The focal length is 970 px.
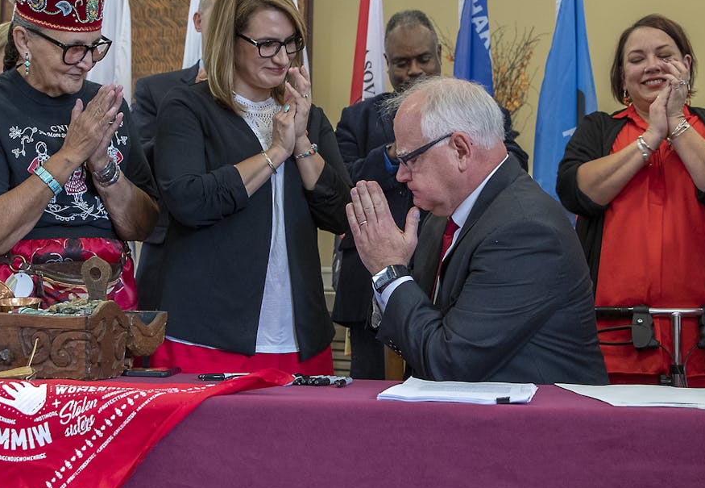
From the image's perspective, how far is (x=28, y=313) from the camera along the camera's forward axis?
69.8 inches

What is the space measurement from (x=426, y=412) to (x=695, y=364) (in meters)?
1.53

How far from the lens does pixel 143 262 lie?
108 inches

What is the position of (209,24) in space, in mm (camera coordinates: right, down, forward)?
(-391, -596, 2626)

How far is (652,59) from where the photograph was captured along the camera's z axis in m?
3.07

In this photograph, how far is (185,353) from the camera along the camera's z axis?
2.42m

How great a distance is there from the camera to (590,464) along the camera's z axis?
140 cm

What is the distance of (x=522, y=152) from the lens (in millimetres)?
3353

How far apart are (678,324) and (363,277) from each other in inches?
38.6

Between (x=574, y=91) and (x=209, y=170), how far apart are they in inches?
90.2

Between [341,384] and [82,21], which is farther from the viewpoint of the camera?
[82,21]

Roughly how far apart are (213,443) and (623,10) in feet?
14.3

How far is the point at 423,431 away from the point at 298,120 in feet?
4.13

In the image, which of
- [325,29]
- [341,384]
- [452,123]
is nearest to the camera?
[341,384]

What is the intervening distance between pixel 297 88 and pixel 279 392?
3.82 ft

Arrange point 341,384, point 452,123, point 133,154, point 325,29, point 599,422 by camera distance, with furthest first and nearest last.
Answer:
1. point 325,29
2. point 133,154
3. point 452,123
4. point 341,384
5. point 599,422

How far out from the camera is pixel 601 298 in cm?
284

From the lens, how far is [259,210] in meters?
2.54

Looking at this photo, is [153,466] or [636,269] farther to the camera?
[636,269]

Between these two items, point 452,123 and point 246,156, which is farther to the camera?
point 246,156

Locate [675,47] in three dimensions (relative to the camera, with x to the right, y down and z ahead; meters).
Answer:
(1.03, -0.63, 3.10)

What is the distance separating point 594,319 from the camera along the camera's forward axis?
2069 mm

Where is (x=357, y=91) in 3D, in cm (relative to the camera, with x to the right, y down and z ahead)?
(2, -74, 469)
